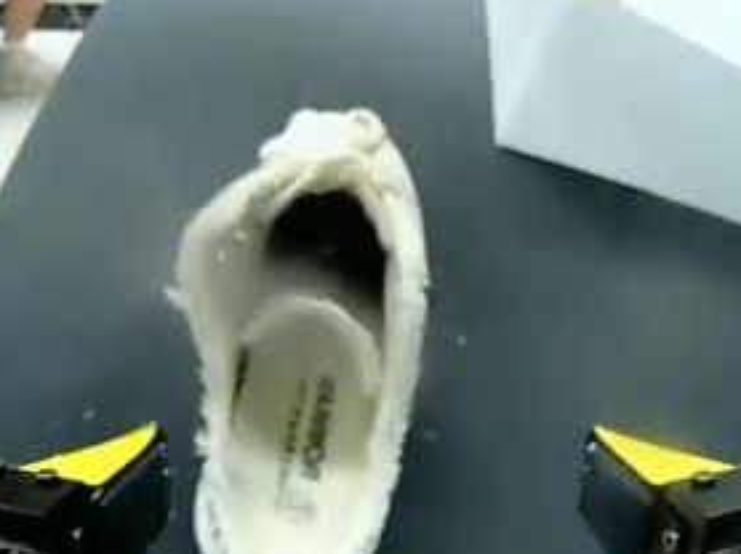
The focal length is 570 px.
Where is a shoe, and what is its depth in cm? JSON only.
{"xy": [297, 384], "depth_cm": 24.3}
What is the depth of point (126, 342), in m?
0.26
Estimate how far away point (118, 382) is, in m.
0.25
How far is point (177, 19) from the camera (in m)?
0.44
